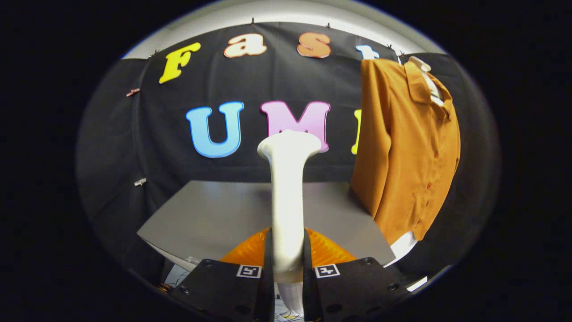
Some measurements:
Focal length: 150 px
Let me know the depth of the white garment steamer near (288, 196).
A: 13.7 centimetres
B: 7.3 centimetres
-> A: 13.7 centimetres
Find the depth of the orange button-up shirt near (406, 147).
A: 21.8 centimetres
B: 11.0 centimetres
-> A: 21.8 centimetres
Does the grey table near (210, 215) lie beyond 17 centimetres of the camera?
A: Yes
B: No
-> A: Yes
